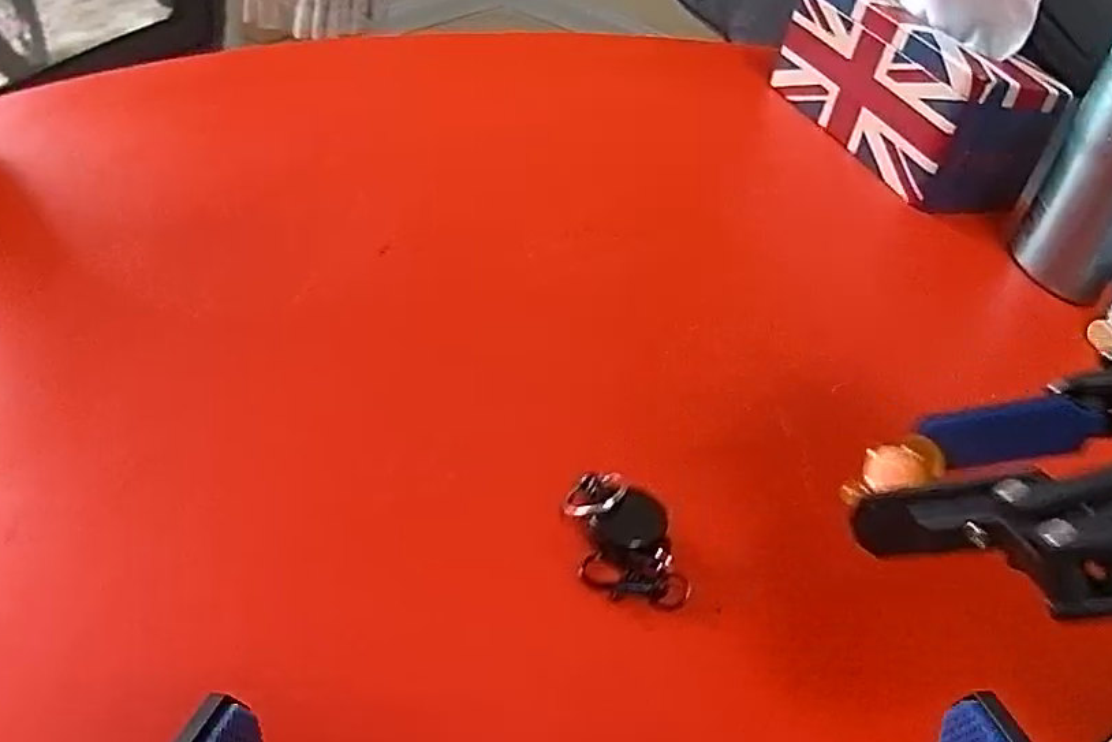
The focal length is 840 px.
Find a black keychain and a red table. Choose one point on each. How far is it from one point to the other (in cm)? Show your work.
Black keychain: pixel (626, 537), depth ≈ 24.9 cm
Red table: pixel (318, 305), depth ≈ 30.3 cm
Gap in the image plane ≈ 14.2 cm
Depth gap = 30.3 − 24.9 = 5.4 cm
Straight-line distance = √(gap in the image plane² + depth gap²) = √(14.2² + 5.4²) = 15.2 cm
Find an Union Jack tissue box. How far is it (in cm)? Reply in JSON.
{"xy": [906, 100], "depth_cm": 43.6}
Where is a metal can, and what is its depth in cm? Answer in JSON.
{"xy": [1097, 182], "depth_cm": 38.3}
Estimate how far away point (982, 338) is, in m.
0.385
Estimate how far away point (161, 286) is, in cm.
29.5
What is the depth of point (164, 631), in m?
0.208
